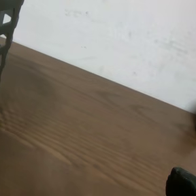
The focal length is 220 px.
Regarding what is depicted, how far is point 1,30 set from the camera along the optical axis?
200 mm

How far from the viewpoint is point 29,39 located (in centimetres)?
62.2

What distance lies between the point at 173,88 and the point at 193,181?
560 mm

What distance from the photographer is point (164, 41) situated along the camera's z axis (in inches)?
22.30

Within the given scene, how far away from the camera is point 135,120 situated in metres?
0.493

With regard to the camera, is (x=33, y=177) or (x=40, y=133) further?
(x=40, y=133)

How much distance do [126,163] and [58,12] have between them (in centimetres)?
42.1

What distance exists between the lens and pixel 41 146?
0.329 meters

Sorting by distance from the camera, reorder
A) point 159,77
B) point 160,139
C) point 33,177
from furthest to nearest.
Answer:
1. point 159,77
2. point 160,139
3. point 33,177

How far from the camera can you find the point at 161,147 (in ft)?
1.454

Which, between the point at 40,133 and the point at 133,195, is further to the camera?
the point at 40,133

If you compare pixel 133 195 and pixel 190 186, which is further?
pixel 133 195

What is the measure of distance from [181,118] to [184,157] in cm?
16.2

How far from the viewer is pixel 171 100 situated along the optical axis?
63.0 cm

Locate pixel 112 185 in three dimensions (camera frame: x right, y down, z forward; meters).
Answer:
(0.020, 0.125, 0.318)

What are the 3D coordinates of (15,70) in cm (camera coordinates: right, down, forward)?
(-19.1, -6.4, 49.1)

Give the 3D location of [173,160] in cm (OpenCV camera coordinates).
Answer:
(13.7, 11.5, 42.0)

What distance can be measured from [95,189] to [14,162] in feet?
0.383

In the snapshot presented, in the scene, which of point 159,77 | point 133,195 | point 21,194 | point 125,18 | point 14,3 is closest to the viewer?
point 14,3

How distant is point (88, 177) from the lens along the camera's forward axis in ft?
1.029

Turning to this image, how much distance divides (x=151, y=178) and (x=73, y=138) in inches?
5.51

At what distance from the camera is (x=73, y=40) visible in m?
0.603

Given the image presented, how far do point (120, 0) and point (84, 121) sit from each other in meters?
0.314
